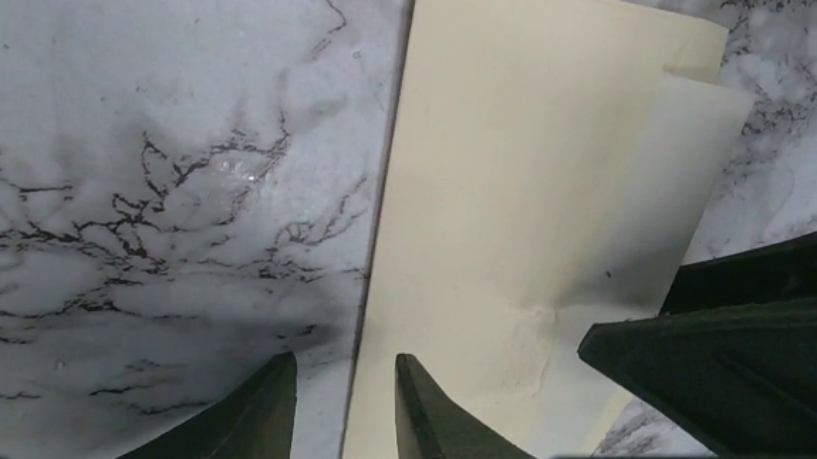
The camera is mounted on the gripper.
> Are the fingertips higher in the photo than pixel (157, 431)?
Yes.
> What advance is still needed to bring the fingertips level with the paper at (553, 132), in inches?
2.3 in.
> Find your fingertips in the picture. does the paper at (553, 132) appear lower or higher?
Higher.
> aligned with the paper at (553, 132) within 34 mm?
No.
